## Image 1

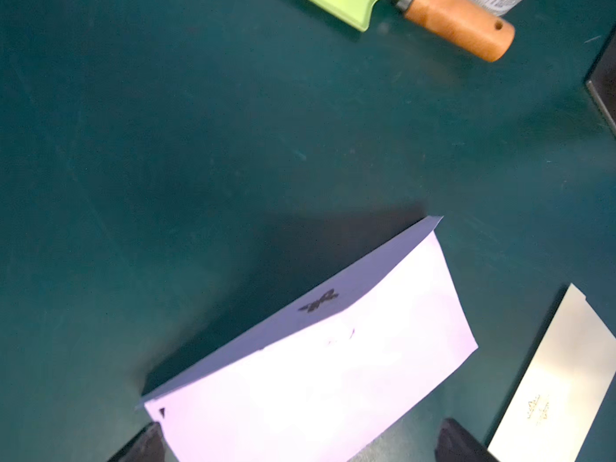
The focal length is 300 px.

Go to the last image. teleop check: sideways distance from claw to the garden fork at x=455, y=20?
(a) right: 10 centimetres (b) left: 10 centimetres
a
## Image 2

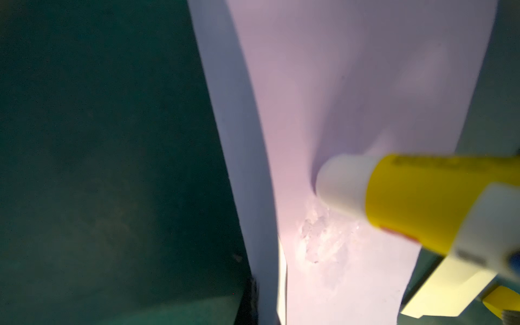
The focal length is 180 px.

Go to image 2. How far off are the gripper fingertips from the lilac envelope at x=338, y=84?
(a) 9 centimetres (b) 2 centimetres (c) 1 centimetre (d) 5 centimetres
a
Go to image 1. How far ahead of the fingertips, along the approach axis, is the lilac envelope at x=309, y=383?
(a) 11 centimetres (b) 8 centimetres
b
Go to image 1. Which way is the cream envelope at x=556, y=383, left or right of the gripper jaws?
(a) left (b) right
b
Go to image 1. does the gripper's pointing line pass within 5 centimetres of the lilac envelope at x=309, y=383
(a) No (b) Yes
a
